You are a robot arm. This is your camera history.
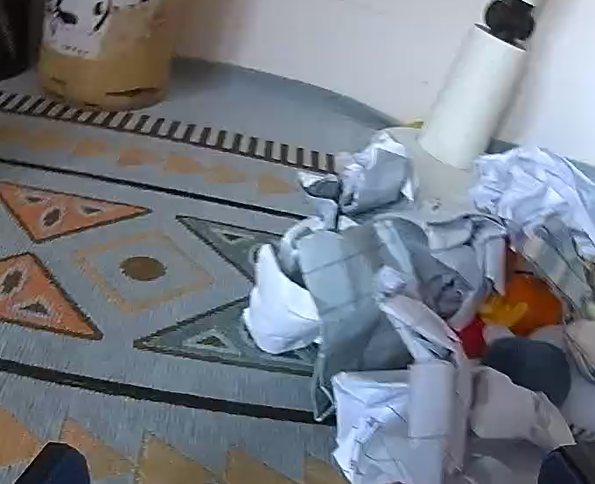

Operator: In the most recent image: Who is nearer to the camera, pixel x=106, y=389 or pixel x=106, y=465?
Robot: Pixel x=106, y=465
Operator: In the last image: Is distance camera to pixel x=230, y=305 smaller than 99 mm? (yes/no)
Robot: No
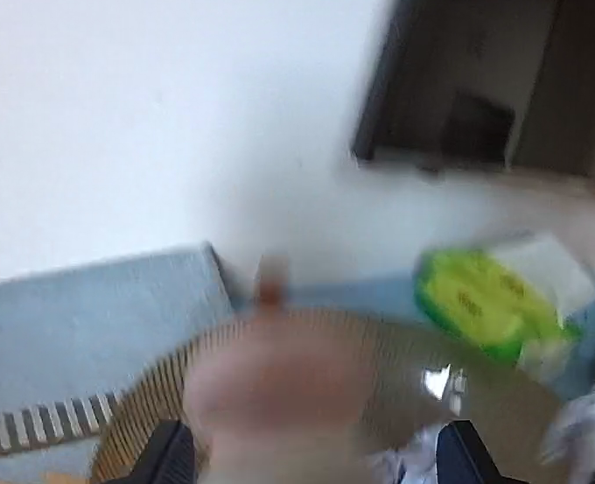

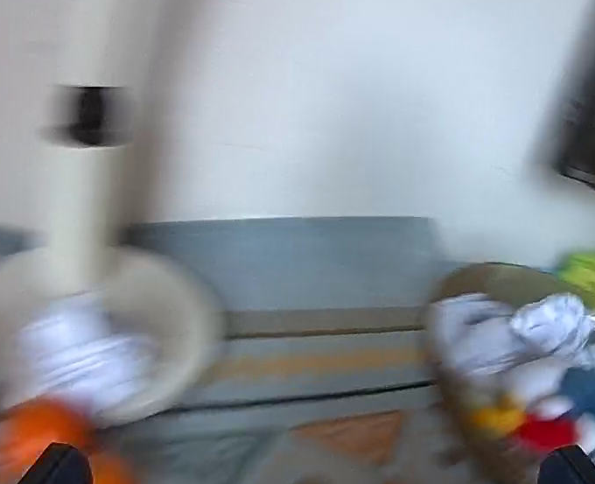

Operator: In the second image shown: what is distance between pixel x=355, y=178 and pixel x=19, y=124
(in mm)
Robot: 267 mm
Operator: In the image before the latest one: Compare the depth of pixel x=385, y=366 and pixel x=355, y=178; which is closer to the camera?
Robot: Pixel x=385, y=366
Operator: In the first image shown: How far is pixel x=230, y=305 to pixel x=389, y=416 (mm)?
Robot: 95 mm
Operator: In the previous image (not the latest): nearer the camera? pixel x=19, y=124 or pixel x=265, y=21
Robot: Pixel x=19, y=124
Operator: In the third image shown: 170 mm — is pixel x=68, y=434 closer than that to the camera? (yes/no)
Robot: No
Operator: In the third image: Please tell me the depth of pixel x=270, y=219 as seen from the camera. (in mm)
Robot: 464 mm
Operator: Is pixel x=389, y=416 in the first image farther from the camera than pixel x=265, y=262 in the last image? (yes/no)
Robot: No
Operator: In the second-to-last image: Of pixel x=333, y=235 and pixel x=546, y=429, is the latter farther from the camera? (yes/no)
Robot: No
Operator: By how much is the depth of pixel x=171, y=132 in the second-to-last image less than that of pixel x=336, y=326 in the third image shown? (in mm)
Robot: 72 mm
